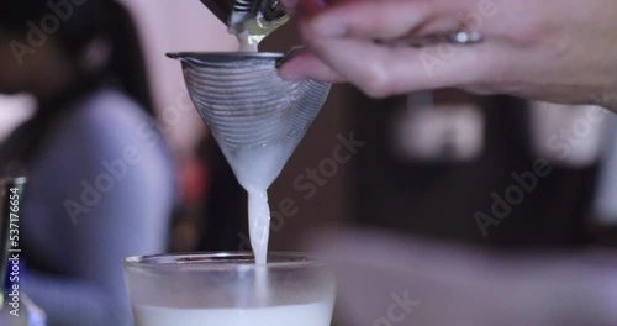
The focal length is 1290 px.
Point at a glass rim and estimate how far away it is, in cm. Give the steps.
Location: (221, 259)
Edges: (122, 262), (322, 262)
Size in the image = 322 - 122 = 200 px
Actual size ≈ 8.6 cm
Depth = focal length * actual size / size in the image = 1290 * 8.6 / 200 = 55.5 cm
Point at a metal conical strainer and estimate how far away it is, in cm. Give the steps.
Location: (252, 109)
Edges: (200, 53), (291, 152)
Size in the image = sqrt((291 - 200)^2 + (152 - 53)^2) = 134 px
Actual size ≈ 6.1 cm
Depth = focal length * actual size / size in the image = 1290 * 6.1 / 134 = 58.7 cm
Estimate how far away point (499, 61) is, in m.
0.532
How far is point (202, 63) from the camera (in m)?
0.577
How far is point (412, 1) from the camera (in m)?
0.500
